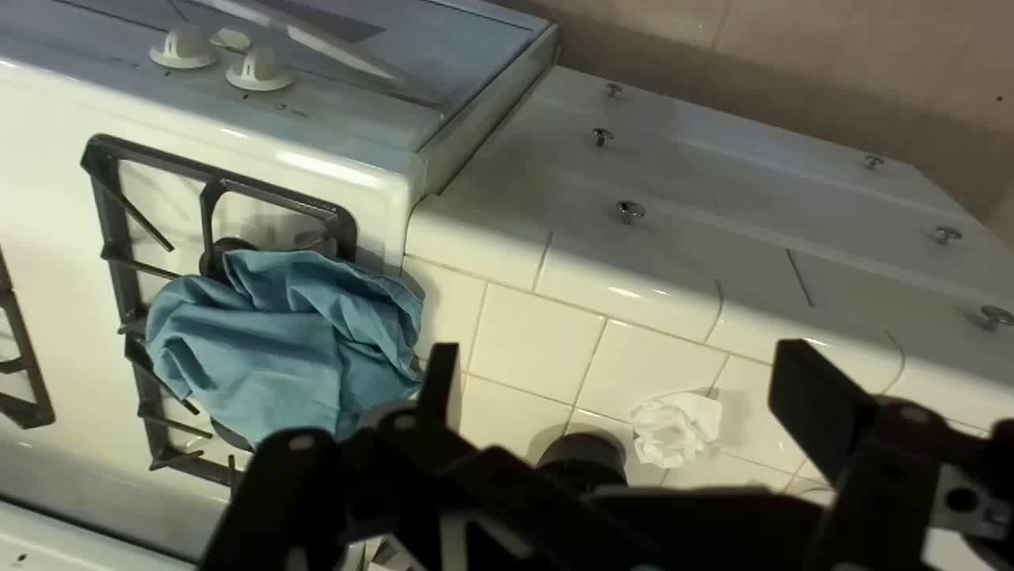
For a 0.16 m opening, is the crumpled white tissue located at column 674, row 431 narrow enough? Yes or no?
yes
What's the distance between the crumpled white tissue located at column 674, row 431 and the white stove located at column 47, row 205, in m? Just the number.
0.651
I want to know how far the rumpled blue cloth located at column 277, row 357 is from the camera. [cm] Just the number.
51.2
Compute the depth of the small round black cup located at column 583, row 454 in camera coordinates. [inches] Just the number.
23.1
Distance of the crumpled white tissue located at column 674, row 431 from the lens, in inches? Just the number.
22.3
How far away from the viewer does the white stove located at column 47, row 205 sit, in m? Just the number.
0.569
